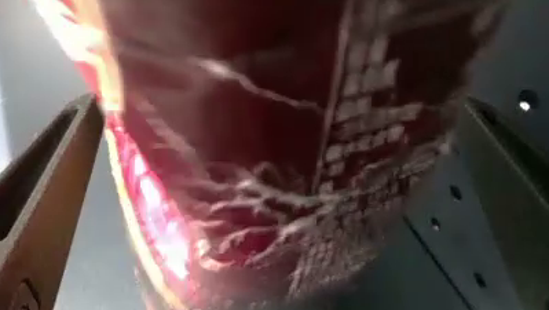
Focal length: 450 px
[request] So which is further, the spot at (447, 190) or the spot at (502, 134)? Reply in plain English.
[reply] Depth comparison of the spot at (447, 190) and the spot at (502, 134): the farther is the spot at (447, 190).
[request] Would you say the spot at (46, 64) or the spot at (376, 307) is farther from the camera? Reply in plain English.
[reply] Ranking the spot at (46, 64) and the spot at (376, 307) by depth, the farther comes out as the spot at (46, 64).
[request] Find the depth of the spot at (106, 193). Reply in plain English.
[reply] Seen from the camera, the spot at (106, 193) lies at a depth of 0.207 meters.
